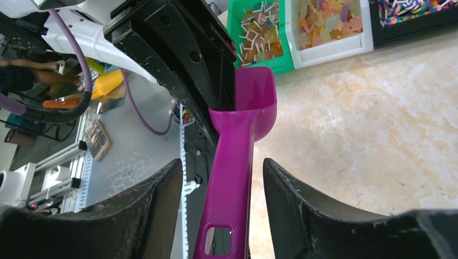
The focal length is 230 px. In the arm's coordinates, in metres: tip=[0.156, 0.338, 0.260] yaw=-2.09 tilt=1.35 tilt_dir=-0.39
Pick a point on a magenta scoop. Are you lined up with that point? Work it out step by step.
Magenta scoop: at (243, 125)
Where the gripper would land, going straight down: (222, 163)
Gap right in the image ≈ 0.012 m
Gap up in the image ≈ 0.027 m
Image right, in the arm's axes = (cos(yaw), sin(yaw)) = (cos(-2.09), sin(-2.09)) = (-0.496, -0.868)
Image up, in the arm's axes = (-sin(yaw), cos(yaw)) = (0.868, -0.496)
Move = gap right × image right + gap up × image up = 0.012 × (-0.496, -0.868) + 0.027 × (0.868, -0.496) = (0.017, -0.024) m
New position = tip + move = (0.156, 0.338) + (0.017, -0.024) = (0.173, 0.314) m
Distance to move = √(0.017² + (-0.024)²) = 0.029 m
Lined up (within 0.02 m)? 0.029 ≥ 0.02, so no
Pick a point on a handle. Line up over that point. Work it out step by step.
Handle: at (226, 205)
Where the gripper would land, going straight down: (222, 163)
Gap right in the image ≈ 0.014 m
Gap up in the image ≈ -0.029 m
Image right, in the arm's axes = (cos(yaw), sin(yaw)) = (cos(-2.09), sin(-2.09)) = (-0.496, -0.868)
Image up, in the arm's axes = (-sin(yaw), cos(yaw)) = (0.868, -0.496)
Move = gap right × image right + gap up × image up = 0.014 × (-0.496, -0.868) + (-0.029) × (0.868, -0.496) = (-0.032, 0.002) m
New position = tip + move = (0.156, 0.338) + (-0.032, 0.002) = (0.124, 0.340) m
Distance to move = √((-0.032)² + 0.002²) = 0.032 m
Lined up already (within 0.02 m)? 0.032 ≥ 0.02, so no
